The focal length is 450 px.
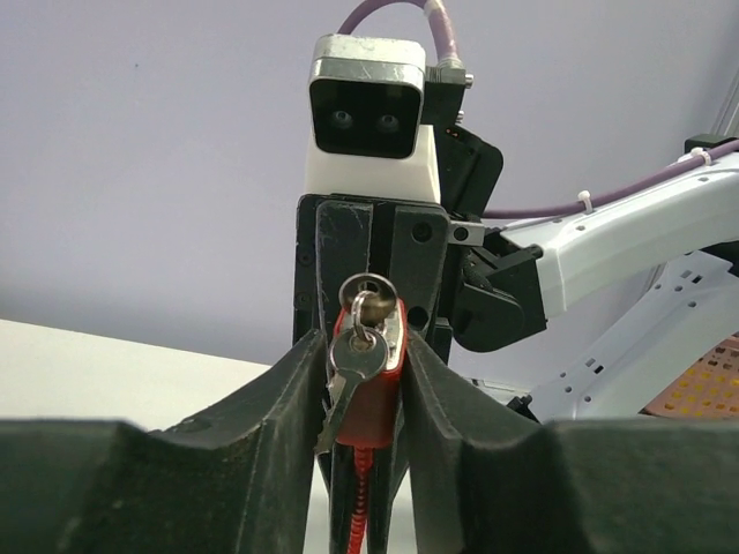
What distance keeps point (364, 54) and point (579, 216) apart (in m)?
0.21

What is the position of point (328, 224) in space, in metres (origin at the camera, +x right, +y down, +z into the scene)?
(-0.016, -0.022, 0.167)

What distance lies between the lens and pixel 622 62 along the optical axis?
56.2 cm

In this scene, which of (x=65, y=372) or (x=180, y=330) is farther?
(x=180, y=330)

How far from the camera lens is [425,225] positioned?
168mm

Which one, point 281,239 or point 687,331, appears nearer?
point 687,331

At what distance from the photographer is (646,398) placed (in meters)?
0.36

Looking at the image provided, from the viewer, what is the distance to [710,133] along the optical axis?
1.946ft

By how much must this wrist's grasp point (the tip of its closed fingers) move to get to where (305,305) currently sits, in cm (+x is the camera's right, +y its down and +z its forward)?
(-2.5, -0.9, 4.4)

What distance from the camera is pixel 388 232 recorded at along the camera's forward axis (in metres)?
0.17

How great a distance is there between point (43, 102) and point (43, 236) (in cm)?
19.0

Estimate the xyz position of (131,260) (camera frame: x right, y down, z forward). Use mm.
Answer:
(-362, -34, 669)

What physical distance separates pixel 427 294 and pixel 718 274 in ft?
0.96

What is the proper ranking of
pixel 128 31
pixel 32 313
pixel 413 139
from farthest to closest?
pixel 32 313
pixel 128 31
pixel 413 139

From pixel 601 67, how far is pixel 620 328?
37.4 centimetres

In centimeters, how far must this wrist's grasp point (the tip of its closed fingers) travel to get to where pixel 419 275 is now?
3.7

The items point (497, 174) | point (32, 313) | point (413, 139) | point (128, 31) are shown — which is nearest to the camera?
point (413, 139)

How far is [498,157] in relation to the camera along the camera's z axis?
0.26 m

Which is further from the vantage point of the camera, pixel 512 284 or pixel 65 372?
pixel 65 372

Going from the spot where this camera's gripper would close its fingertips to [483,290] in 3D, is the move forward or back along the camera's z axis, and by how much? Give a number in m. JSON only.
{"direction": "forward", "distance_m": 0.118}

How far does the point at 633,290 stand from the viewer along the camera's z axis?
0.69m

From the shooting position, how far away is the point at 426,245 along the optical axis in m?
0.17

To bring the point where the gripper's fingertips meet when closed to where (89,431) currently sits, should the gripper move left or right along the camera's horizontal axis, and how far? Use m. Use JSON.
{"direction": "left", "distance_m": 0.018}

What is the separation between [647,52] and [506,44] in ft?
0.59

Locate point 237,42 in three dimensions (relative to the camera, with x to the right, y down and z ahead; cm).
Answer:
(-17.0, -30.3, 56.1)

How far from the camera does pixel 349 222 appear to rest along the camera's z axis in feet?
0.55

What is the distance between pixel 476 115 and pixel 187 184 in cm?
40.6
